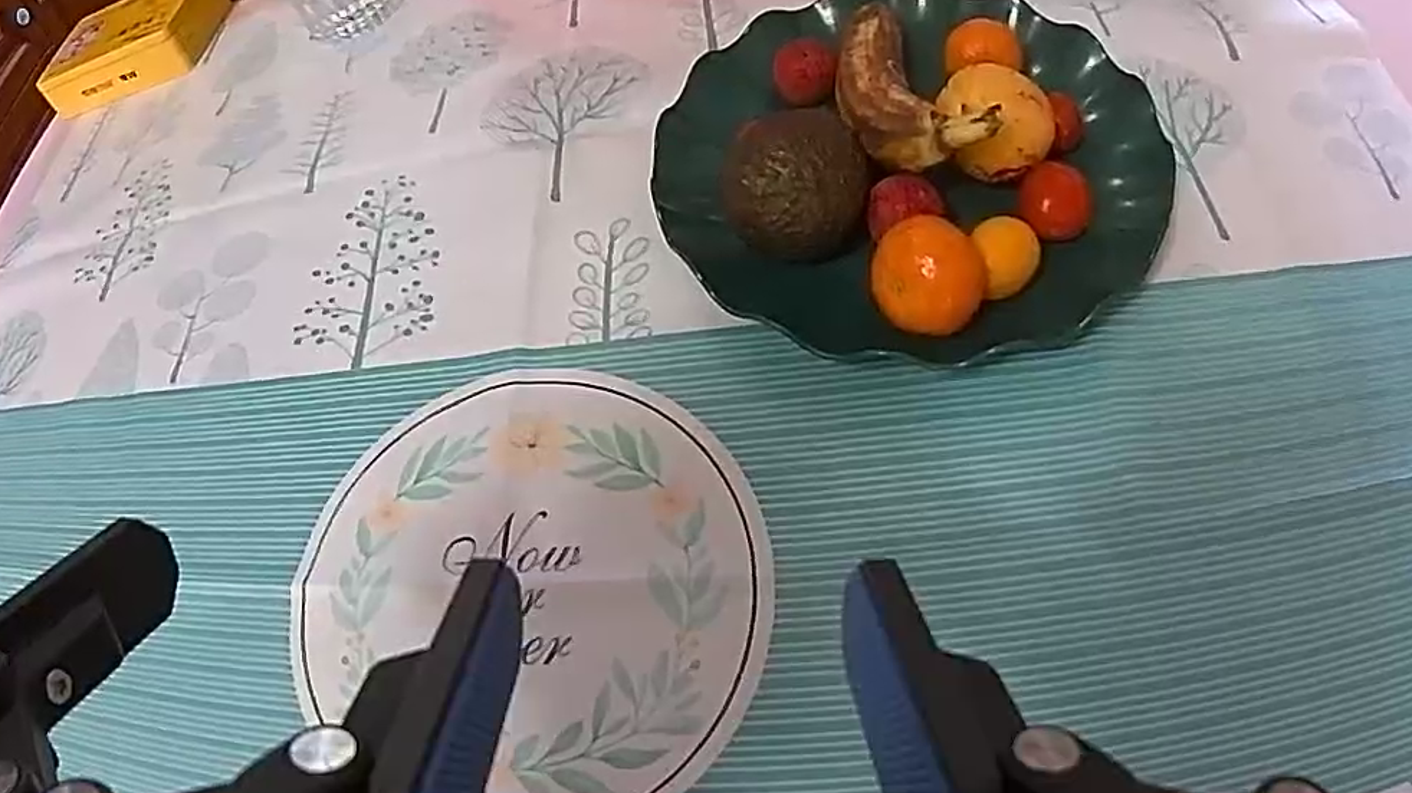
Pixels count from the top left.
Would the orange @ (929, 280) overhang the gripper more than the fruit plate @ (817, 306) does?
no
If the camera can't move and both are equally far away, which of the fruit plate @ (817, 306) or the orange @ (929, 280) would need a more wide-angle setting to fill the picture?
the fruit plate
